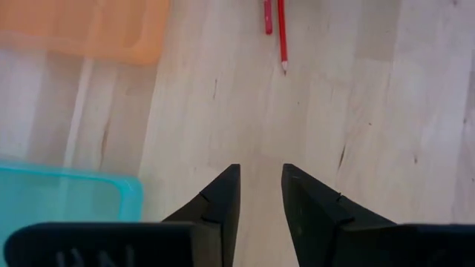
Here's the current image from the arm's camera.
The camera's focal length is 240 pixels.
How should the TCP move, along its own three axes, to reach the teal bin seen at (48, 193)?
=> Left 9.6 inches, down 4.3 inches, forward 6.0 inches.
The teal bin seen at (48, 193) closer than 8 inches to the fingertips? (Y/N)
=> N.
